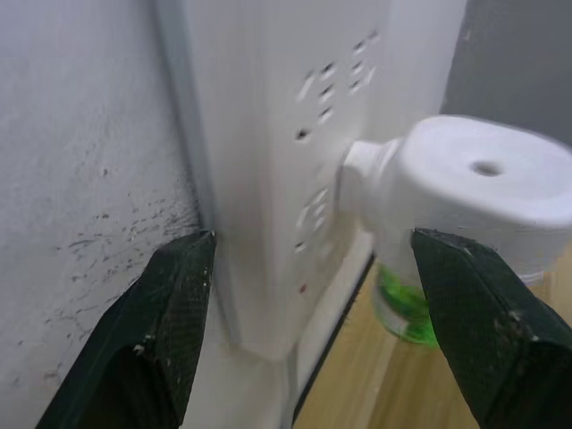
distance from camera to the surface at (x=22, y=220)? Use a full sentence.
Relative to the camera, the surface at (x=22, y=220) sits at a depth of 2.6 inches.
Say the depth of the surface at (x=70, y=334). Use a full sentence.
The photo places the surface at (x=70, y=334) at a depth of 3.3 inches.
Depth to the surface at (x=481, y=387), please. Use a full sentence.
The estimated depth of the surface at (x=481, y=387) from the camera is 2.6 inches.
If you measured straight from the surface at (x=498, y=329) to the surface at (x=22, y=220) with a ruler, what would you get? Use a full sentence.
The distance of the surface at (x=498, y=329) from the surface at (x=22, y=220) is about 3.6 inches.
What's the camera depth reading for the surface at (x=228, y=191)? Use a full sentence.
Seen from the camera, the surface at (x=228, y=191) lies at a depth of 3.7 inches.
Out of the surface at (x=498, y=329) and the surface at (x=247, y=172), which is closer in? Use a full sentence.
Out of the surface at (x=498, y=329) and the surface at (x=247, y=172), closest to the camera is the surface at (x=498, y=329).
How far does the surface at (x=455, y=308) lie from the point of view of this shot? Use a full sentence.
From the lens, the surface at (x=455, y=308) is about 3.0 inches away.
